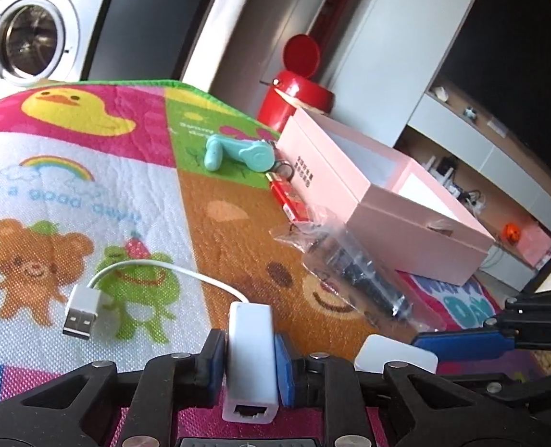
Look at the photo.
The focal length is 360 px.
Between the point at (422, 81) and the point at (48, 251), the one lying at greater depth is the point at (422, 81).
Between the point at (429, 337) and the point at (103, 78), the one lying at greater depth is the point at (103, 78).
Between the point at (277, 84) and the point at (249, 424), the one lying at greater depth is the point at (277, 84).
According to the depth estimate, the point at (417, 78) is 62.3 inches from the camera.
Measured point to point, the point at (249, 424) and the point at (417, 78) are 71.2 inches apart.
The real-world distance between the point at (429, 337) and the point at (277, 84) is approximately 47.1 inches.
